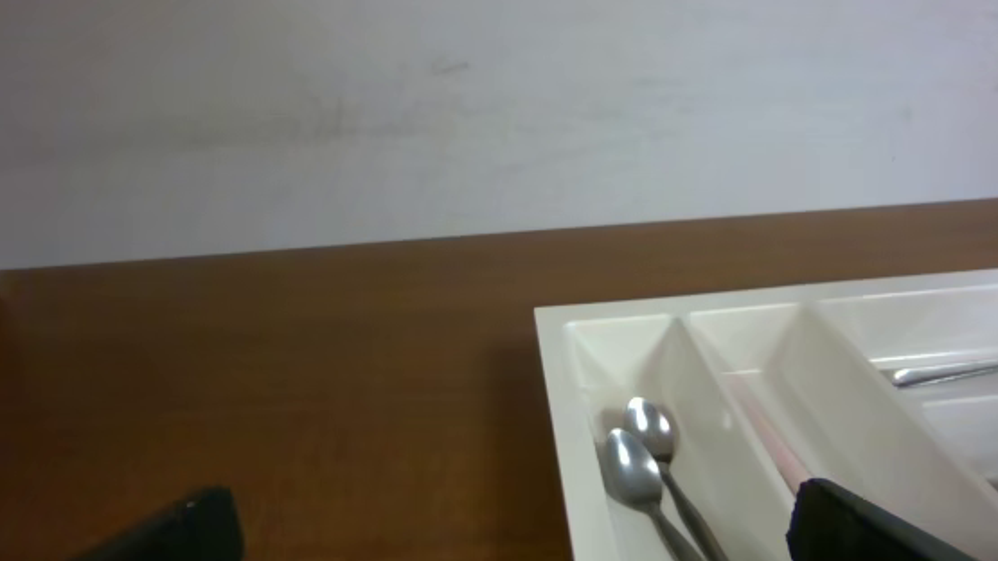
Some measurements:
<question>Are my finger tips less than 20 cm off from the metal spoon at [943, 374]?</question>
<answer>no</answer>
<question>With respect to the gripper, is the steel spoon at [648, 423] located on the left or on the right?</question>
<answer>right</answer>
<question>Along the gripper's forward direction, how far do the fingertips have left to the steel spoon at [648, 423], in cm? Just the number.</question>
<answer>19.2</answer>
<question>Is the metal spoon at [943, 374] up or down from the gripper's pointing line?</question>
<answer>down</answer>
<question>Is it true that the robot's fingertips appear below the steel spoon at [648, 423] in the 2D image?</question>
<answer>yes</answer>
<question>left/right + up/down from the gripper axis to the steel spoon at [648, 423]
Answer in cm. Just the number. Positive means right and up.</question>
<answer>7.2, -12.8</answer>
